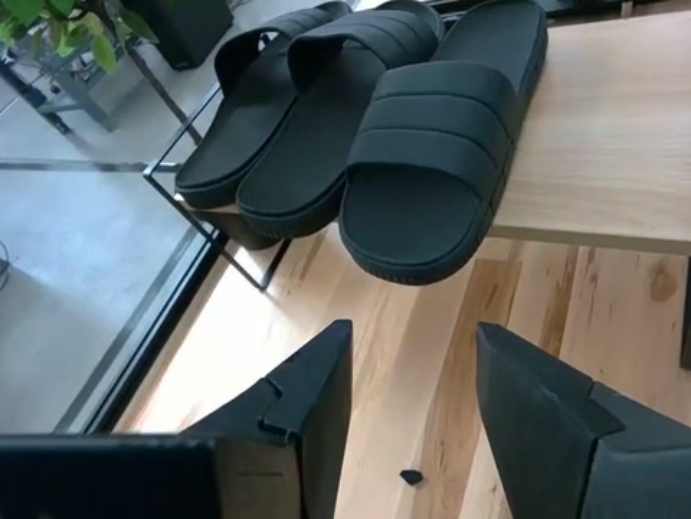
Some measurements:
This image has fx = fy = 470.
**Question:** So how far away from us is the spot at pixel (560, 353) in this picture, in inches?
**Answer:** Measured from the camera, the spot at pixel (560, 353) is 13.7 inches away.

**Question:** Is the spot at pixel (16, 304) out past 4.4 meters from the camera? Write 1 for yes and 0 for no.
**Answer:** 0

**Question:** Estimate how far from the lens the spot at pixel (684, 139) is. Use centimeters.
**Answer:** The distance between the lens and the spot at pixel (684, 139) is 23.8 centimeters.

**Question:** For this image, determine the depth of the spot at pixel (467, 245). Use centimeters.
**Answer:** The spot at pixel (467, 245) appears at a camera distance of 23.6 centimeters.

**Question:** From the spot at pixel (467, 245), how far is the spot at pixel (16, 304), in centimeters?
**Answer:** Measured point to point, the spot at pixel (467, 245) and the spot at pixel (16, 304) are 267.8 centimeters apart.

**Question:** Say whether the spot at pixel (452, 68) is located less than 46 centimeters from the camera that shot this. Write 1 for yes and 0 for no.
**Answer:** 1

